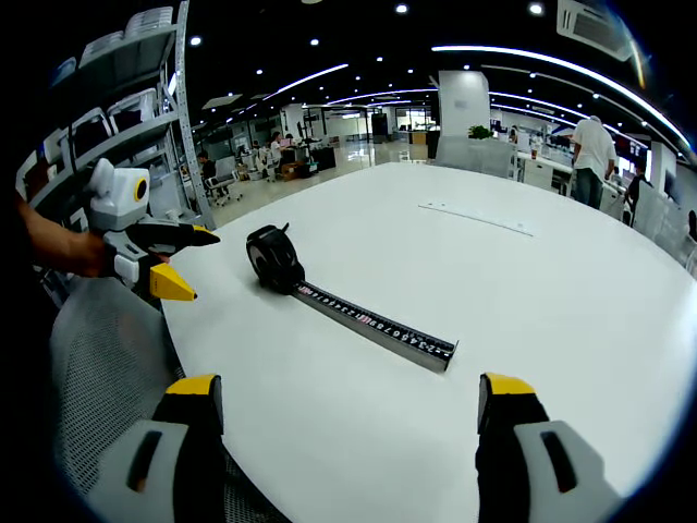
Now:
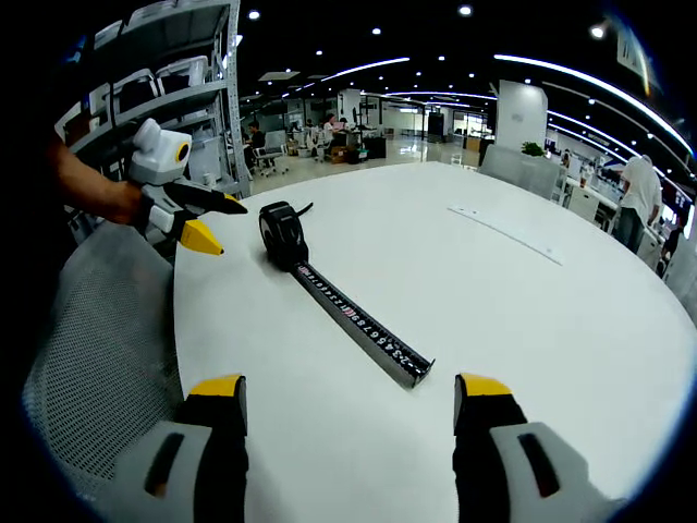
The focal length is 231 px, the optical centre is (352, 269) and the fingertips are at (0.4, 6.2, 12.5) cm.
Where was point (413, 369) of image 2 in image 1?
[441, 354]
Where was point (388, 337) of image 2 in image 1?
[409, 332]
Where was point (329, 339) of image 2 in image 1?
[353, 349]
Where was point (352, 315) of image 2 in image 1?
[369, 321]
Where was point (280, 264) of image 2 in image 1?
[278, 288]
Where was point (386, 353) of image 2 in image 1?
[413, 347]
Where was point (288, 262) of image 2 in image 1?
[286, 284]
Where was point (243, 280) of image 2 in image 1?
[242, 311]
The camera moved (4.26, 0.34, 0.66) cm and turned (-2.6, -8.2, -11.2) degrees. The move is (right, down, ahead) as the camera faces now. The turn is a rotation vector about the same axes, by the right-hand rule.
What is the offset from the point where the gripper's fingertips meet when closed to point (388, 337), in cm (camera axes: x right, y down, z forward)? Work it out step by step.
Match in image 1: (409, 332)
Lens distortion: small
Without the rotation = (409, 332) rotated by (2.6, 8.2, 11.2) degrees = (431, 337)
Parallax in x = 431 − 388 = 43 px
Pixels from centre = 431 − 352 = 79 px
Depth = (focal length × move right − pixels from centre × move ahead) / parallax = (231 × 4.26 − 79 × 0.66) / 43 = (984.06 − 52.14) / 43 = 931.92 / 43 = 21.7 cm
Right of the camera ≈ 3.5 cm
Down from the camera ≈ 6.6 cm
From the fingertips = (right, down, depth) − fingertips = (3.5, 6.6, 21.7) − (0.4, 6.2, 12.5) = (3.1, 0.4, 9.2) cm
Between the fingers? no
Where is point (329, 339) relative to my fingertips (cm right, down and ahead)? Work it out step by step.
Match in image 1: (353, 349)
Lens distortion: small
Without the rotation = (353, 349) rotated by (2.6, 8.2, 11.2) degrees = (371, 340)
Parallax in x = 371 − 329 = 42 px
Pixels from centre = 371 − 352 = 19 px
Depth = (focal length × move right − pixels from centre × move ahead) / parallax = (231 × 4.26 − 19 × 0.66) / 42 = (984.06 − 12.54) / 42 = 971.52 / 42 = 23.1 cm
Right of the camera ≈ -2.4 cm
Down from the camera ≈ 7.2 cm
From the fingertips = (right, down, depth) − fingertips = (-2.4, 7.2, 23.1) − (0.4, 6.2, 12.5) = (-2.8, 1.0, 10.6) cm
Between the fingers? no
